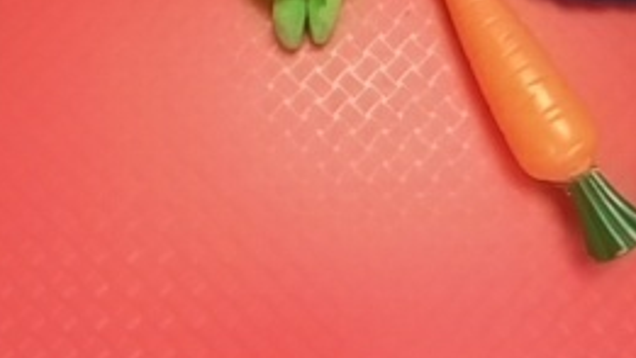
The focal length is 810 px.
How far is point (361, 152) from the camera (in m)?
0.299
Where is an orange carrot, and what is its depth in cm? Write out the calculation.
Location: (510, 66)
Edges: (494, 120), (561, 80)
Apparent size = √((561 - 494)² + (120 - 80)²) = 78 px
Real size ≈ 2.6 cm
Distance from the camera = focal length · real size / apparent size = 810 · 2.6 / 78 = 27.0 cm
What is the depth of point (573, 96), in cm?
27.8
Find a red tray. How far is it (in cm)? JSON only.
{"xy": [300, 339], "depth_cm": 29.3}
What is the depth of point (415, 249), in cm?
29.5
